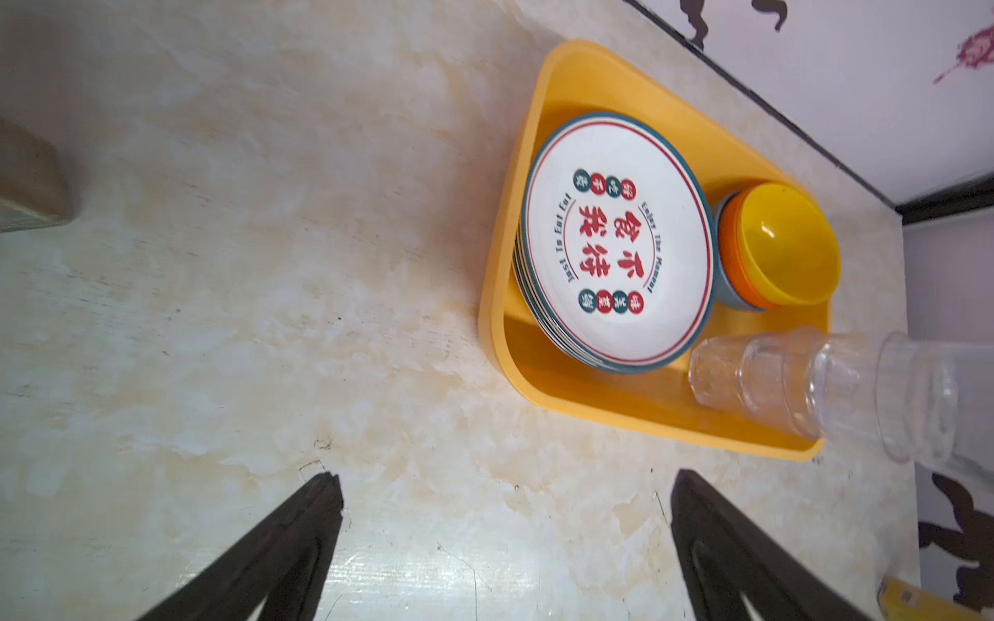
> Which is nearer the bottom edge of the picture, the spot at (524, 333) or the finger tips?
The finger tips are closer to the bottom edge than the spot at (524, 333).
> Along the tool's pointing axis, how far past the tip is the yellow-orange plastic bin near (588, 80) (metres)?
About 0.249 m along the axis.
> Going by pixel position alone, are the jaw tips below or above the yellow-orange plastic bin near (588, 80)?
The jaw tips appear below the yellow-orange plastic bin near (588, 80) in the photo.
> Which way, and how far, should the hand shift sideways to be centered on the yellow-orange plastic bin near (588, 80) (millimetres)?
Probably 72 mm to the right.
